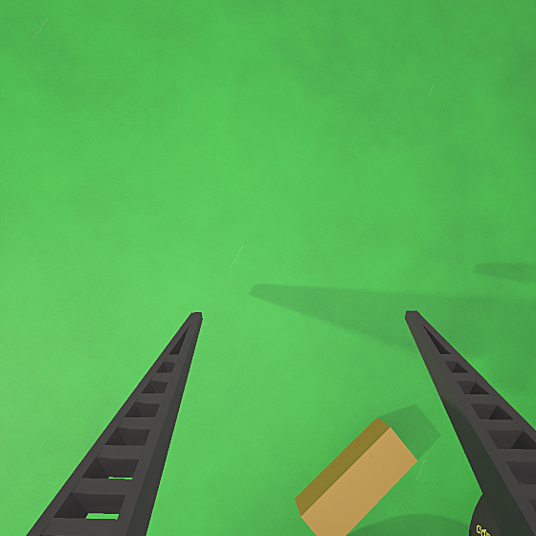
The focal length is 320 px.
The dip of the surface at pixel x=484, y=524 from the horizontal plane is 88 degrees.
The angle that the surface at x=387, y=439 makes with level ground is 1 degree.
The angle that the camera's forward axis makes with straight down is 10 degrees.
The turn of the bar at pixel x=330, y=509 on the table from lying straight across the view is 39 degrees.
